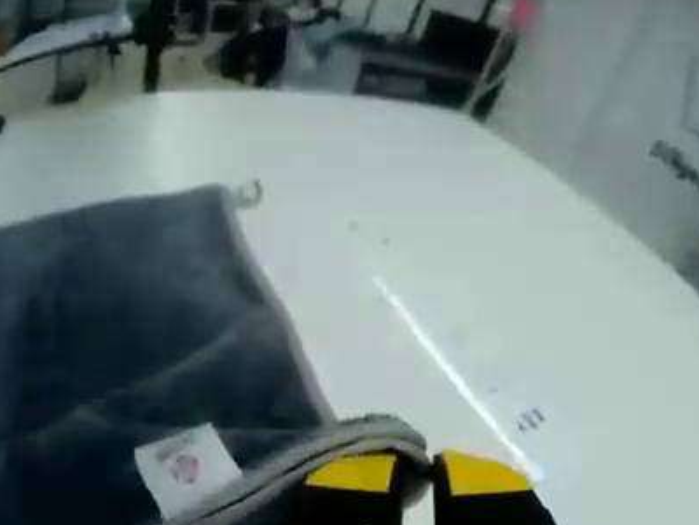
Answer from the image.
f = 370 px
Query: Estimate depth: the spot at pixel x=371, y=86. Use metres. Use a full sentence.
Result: From the lens, the spot at pixel x=371, y=86 is about 2.141 metres away.
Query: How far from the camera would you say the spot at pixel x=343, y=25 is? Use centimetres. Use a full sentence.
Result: In camera coordinates, the spot at pixel x=343, y=25 has a depth of 217.3 centimetres.
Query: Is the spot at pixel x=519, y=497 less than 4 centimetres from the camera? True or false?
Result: false
